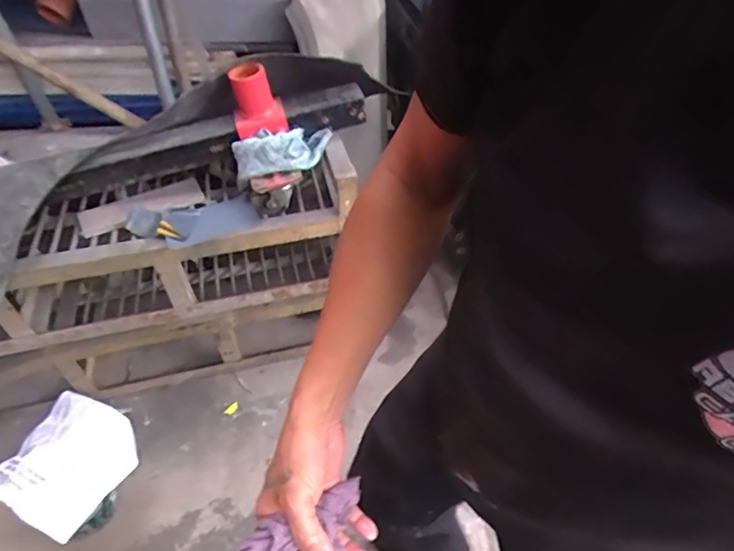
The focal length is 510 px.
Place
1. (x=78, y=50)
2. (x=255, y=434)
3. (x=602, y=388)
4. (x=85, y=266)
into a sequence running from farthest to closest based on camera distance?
(x=78, y=50)
(x=255, y=434)
(x=85, y=266)
(x=602, y=388)

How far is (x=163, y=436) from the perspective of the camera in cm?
143.5

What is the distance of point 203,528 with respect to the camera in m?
1.20

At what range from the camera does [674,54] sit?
0.22 meters

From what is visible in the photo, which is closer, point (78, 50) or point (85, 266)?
point (85, 266)

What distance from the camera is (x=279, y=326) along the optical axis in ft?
4.90

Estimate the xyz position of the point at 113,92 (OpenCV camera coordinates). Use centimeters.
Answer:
(-89.9, -65.1, 180.4)

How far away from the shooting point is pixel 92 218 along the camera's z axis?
119.6cm

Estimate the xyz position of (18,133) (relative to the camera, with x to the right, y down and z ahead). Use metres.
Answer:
(-1.173, -0.476, 1.710)

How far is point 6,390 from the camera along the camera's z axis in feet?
4.48

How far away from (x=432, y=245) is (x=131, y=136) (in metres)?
0.99

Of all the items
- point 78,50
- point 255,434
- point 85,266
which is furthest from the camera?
point 78,50

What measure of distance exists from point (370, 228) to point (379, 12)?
1.57 m

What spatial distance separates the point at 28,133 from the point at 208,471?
1.29 meters

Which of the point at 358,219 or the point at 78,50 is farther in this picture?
the point at 78,50

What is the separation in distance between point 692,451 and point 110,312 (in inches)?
60.86

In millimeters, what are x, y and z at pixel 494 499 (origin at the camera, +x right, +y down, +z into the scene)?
(99, 175, 397)

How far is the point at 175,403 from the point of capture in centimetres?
145.7

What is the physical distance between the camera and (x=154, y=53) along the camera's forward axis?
5.400ft

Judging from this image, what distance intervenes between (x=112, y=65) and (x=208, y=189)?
75.2 centimetres

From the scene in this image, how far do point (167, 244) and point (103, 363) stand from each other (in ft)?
1.63

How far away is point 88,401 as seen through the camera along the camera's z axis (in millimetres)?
1294
